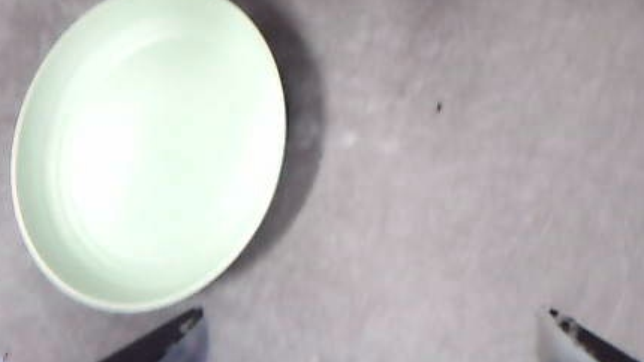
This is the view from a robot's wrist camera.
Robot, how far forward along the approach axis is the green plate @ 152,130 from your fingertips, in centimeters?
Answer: 32.0 centimeters forward.
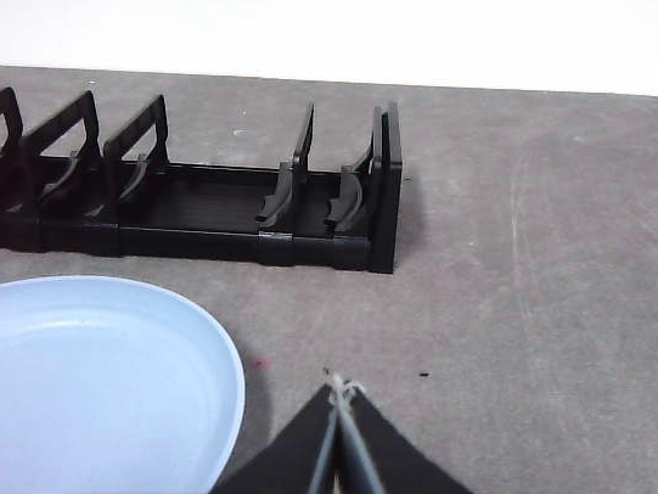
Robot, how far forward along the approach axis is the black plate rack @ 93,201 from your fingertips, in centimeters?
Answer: 31.4 centimeters forward.
